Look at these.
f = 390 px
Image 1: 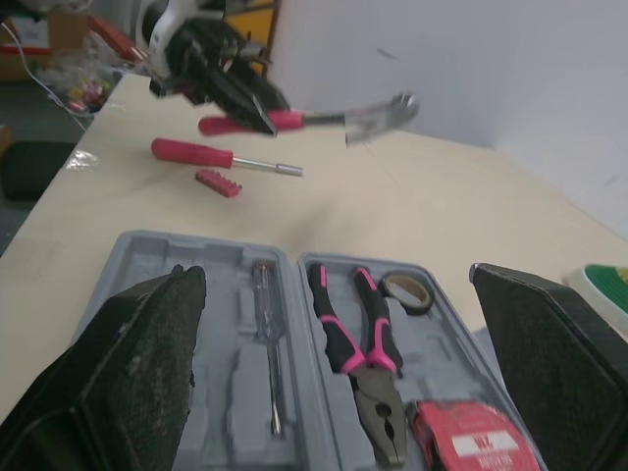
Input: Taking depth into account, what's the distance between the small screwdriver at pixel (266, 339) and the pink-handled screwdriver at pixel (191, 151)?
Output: They're about 26.2 cm apart.
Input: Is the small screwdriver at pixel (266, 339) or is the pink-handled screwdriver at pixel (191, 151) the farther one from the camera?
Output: I'd go with the pink-handled screwdriver.
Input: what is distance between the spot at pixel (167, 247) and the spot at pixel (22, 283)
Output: Roughly 8.4 cm in a straight line.
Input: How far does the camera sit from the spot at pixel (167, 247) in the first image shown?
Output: The camera is 26.9 cm from the spot at pixel (167, 247) in the first image shown.
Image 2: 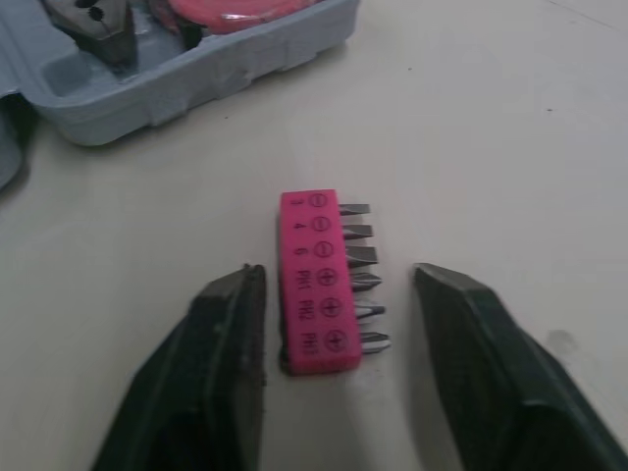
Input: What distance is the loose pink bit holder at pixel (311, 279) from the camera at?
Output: Roughly 9.0 cm.
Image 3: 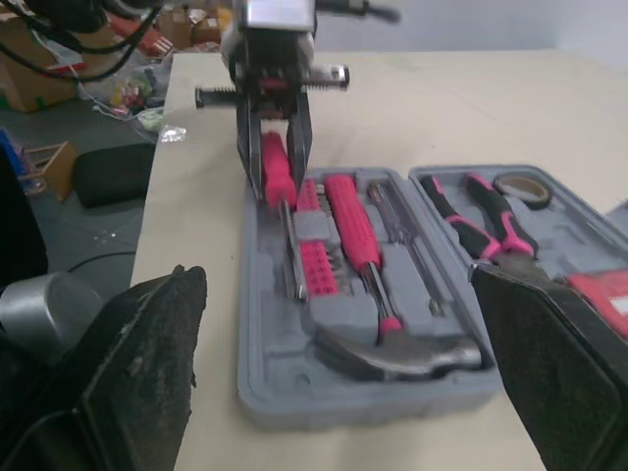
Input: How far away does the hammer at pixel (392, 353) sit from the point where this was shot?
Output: It's 17.0 cm away.
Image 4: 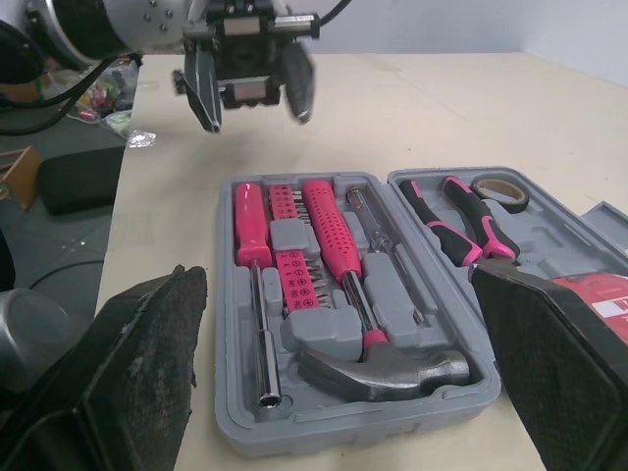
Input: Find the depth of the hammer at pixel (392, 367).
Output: Somewhere near 16.4 cm.
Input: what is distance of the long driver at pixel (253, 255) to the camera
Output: Roughly 22.0 cm.
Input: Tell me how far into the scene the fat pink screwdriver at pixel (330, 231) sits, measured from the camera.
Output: Roughly 23.9 cm from the viewpoint.
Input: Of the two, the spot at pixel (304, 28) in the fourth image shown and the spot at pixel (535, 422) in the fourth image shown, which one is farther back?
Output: That's the spot at pixel (304, 28) in the fourth image shown.
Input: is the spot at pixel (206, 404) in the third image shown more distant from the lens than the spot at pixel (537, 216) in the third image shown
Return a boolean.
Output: false
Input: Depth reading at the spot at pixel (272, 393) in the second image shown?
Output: Roughly 8.8 cm.
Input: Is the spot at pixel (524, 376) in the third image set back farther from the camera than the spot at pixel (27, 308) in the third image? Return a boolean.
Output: false
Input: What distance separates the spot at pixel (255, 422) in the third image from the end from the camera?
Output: Maybe 7.8 cm.
